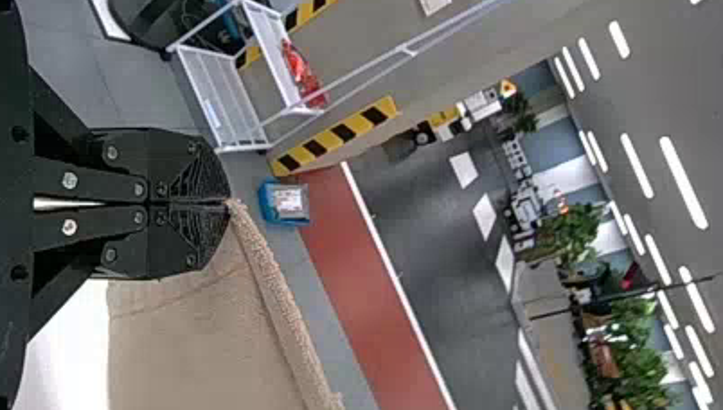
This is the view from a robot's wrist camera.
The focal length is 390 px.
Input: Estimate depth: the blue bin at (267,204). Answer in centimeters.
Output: roughly 198.4 cm
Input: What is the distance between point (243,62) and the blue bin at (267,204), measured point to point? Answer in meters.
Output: roughly 0.810 m
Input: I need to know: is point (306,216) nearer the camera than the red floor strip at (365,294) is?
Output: yep
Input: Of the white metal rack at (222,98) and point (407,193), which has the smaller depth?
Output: the white metal rack at (222,98)
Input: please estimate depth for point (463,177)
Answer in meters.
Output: roughly 6.629 m
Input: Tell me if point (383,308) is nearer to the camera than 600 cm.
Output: yep
